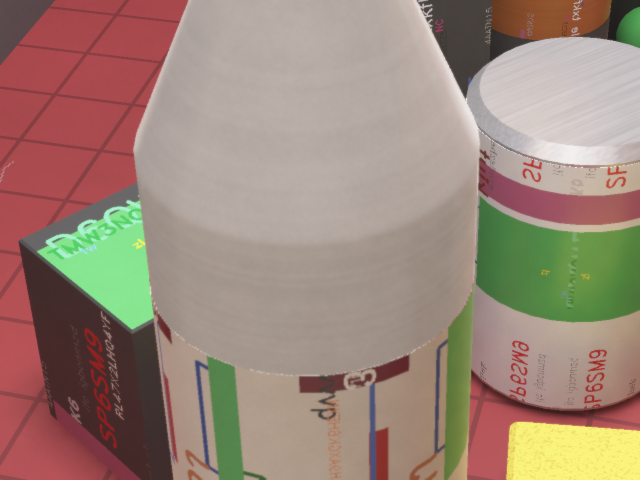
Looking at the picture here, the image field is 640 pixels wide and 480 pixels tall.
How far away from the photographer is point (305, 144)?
307 mm

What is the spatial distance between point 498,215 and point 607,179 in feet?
0.132

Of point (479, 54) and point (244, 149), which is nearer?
point (244, 149)

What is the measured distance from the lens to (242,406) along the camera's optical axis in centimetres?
34.4

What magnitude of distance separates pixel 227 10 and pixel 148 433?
0.210 m

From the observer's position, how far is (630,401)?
541mm

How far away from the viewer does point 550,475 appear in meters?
0.475

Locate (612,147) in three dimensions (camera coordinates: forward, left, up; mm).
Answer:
(471, -89, 28)

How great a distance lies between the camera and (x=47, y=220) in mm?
635

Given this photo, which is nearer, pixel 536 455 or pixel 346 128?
pixel 346 128

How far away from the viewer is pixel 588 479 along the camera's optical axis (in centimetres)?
47.3

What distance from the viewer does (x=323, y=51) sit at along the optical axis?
0.303 meters

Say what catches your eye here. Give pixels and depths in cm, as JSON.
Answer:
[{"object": "can", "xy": [558, 223], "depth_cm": 48.5}]

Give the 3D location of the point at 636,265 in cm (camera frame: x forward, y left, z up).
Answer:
(49.8, -10.1, -0.8)

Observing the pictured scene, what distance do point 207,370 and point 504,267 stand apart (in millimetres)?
185

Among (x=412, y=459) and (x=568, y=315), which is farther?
(x=568, y=315)

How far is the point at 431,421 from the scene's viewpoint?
1.173ft

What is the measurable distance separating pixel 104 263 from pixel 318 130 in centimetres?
19.2
